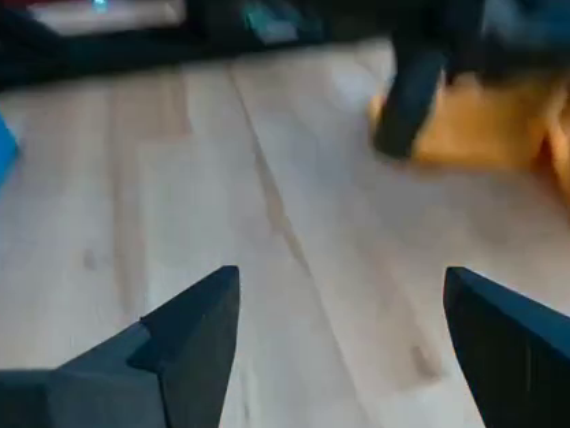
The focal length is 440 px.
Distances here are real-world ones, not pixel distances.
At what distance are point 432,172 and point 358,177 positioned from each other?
55mm

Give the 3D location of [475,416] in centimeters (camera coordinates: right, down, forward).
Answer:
(8.6, 9.2, 19.4)

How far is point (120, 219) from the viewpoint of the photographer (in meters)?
0.291

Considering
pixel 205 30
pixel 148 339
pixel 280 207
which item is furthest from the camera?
pixel 205 30

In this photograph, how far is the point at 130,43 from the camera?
1.438 feet

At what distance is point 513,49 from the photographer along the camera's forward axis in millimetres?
205

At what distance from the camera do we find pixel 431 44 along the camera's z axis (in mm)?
212

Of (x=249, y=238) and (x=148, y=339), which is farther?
(x=249, y=238)

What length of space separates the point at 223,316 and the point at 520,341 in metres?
0.055

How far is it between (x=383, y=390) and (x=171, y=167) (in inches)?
8.38

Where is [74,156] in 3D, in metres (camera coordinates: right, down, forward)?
(-0.158, -0.043, 0.340)

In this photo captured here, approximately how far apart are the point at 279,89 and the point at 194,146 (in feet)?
0.354

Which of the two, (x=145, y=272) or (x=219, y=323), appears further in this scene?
(x=145, y=272)

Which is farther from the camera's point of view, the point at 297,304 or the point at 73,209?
the point at 73,209

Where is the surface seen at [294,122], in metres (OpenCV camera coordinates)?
(0.009, -0.076, 0.367)

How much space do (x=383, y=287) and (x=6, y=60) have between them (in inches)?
15.47

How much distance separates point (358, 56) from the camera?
1.475 feet

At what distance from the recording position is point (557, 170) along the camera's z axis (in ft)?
1.026

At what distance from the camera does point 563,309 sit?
232 millimetres

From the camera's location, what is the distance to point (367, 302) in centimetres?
24.0

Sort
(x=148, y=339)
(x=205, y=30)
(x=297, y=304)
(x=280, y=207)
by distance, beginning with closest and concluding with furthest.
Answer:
1. (x=148, y=339)
2. (x=297, y=304)
3. (x=280, y=207)
4. (x=205, y=30)

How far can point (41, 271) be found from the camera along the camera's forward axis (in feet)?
0.861

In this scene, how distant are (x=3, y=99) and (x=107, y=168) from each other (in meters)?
0.154
